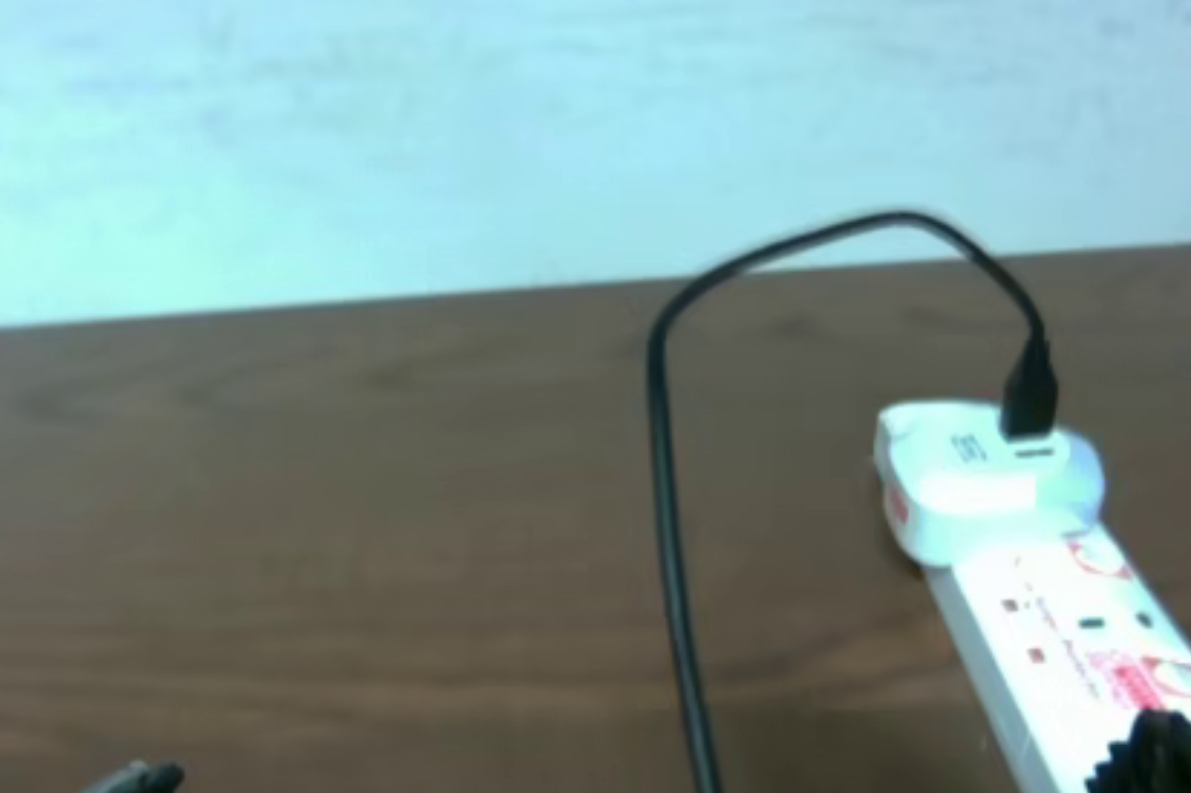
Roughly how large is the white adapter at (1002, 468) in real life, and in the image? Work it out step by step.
Actual span ≈ 7.1 cm
Edge pixels: (885, 492), (1094, 450)
Apparent span = √((1094 − 885)² + (492 − 450)²) = 213 px
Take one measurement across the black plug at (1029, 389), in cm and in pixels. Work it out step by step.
Actual span ≈ 3.4 cm
Edge pixels: (1029, 338), (1029, 436)
Apparent span = 436 − 338 = 98 px
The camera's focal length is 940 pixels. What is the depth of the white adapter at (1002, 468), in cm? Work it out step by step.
Depth = focal length × actual span / apparent span = 940 × 7.1 / 213 = 31.3 cm
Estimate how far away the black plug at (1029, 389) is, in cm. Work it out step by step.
Depth = focal length × actual span / apparent span = 940 × 3.4 / 98 = 32.6 cm
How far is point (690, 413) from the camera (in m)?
0.47
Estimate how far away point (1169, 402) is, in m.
0.45
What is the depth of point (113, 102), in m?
0.53
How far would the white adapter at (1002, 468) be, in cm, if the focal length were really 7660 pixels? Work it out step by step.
Depth = focal length × actual span / apparent span = 7660 × 7.1 / 213 = 255.3 cm
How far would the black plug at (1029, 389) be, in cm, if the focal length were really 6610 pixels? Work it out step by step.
Depth = focal length × actual span / apparent span = 6610 × 3.4 / 98 = 229.3 cm
